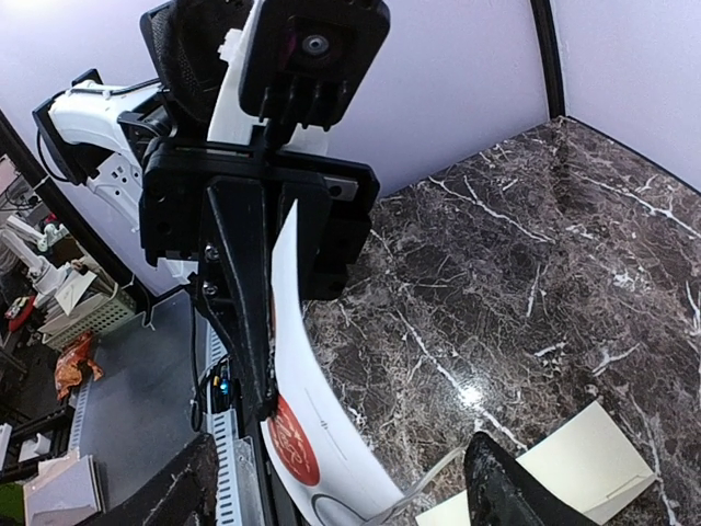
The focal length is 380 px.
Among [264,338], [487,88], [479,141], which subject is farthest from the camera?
[479,141]

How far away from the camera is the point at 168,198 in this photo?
0.440ft

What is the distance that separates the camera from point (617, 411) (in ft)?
0.95

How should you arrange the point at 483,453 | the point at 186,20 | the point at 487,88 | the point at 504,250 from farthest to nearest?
the point at 487,88 → the point at 504,250 → the point at 186,20 → the point at 483,453

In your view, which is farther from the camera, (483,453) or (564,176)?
(564,176)

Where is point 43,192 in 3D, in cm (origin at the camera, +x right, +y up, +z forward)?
(-55.0, 13.3, 53.7)

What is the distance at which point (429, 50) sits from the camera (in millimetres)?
590

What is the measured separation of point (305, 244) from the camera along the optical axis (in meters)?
0.13

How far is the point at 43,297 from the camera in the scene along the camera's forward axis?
0.99 metres

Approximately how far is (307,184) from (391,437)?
33.6 centimetres

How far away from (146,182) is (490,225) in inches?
20.33

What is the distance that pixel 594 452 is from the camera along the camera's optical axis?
0.902 ft

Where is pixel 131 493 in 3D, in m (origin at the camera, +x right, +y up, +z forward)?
(-0.311, -0.343, 0.430)

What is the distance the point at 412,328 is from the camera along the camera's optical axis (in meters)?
0.47

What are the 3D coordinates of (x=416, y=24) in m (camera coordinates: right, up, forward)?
(0.134, 0.417, 0.556)

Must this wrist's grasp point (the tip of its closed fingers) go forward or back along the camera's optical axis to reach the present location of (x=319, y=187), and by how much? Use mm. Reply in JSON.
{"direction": "forward", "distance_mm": 45}

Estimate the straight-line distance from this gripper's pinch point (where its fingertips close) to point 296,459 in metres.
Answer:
0.01

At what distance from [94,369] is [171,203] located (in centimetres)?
72.1

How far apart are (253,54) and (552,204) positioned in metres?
0.56

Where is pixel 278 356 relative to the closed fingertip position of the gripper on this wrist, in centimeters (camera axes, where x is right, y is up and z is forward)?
(-1.7, 2.6, 0.7)

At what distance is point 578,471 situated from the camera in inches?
10.61

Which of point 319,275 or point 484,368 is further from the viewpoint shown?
point 484,368

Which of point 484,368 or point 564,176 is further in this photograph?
point 564,176

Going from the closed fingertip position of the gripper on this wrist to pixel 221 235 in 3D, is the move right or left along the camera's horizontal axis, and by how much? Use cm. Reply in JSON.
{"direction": "left", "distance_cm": 3.9}

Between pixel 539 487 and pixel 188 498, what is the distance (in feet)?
0.26

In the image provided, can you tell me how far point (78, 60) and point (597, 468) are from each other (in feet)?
2.86

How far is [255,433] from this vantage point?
1.448 feet
